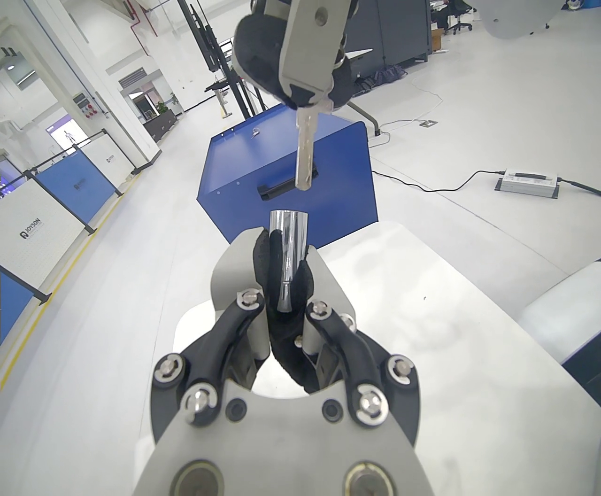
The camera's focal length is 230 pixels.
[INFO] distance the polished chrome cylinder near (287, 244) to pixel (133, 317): 2.01 m.
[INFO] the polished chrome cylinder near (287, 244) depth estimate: 0.11 m.
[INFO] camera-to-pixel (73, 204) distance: 3.42 m.
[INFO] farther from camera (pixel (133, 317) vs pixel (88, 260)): Pixel (88, 260).
